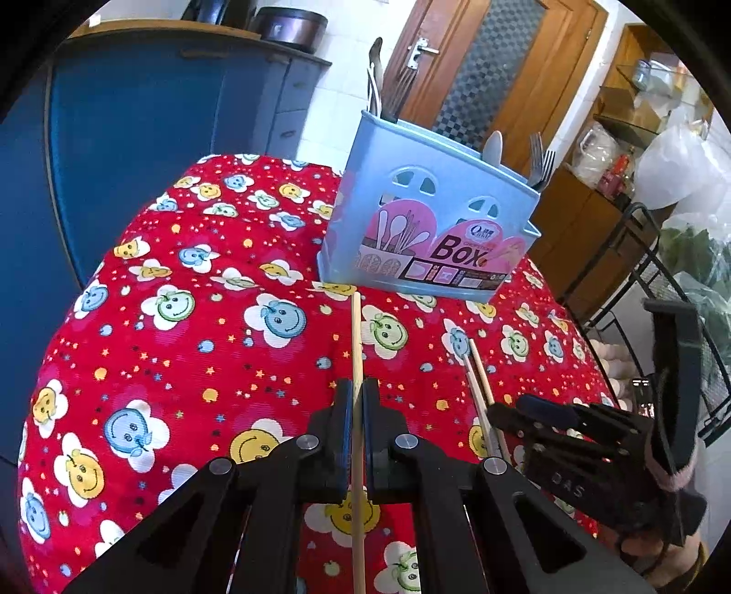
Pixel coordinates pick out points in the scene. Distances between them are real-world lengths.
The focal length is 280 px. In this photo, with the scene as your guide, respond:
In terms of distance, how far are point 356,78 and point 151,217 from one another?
4.188 feet

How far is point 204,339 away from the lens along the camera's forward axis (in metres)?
0.152

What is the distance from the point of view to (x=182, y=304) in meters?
0.158

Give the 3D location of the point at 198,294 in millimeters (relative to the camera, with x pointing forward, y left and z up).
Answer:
(169, 109, 13)

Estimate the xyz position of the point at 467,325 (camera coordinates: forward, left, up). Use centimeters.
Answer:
(24.4, -9.7, -1.1)

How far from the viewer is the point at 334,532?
10.9 cm

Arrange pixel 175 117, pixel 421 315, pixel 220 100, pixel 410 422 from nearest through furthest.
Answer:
pixel 410 422 → pixel 421 315 → pixel 175 117 → pixel 220 100

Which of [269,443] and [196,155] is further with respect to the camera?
[196,155]

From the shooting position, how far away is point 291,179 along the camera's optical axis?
1.133ft

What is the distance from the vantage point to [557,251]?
907 mm

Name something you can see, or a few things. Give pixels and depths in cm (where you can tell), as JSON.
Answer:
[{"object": "light blue chopstick box", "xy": [429, 228], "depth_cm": 19.3}, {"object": "wooden chopstick", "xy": [356, 334]}, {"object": "black wire rack", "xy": [662, 274]}, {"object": "wooden door", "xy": [494, 69]}]

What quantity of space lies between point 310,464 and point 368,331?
12.8 centimetres

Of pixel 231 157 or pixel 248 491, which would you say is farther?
pixel 231 157

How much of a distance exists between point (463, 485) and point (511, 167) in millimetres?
1525

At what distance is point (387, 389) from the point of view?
0.179 metres

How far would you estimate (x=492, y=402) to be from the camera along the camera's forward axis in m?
0.192

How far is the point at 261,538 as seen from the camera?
0.043m

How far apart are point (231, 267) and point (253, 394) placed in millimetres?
116
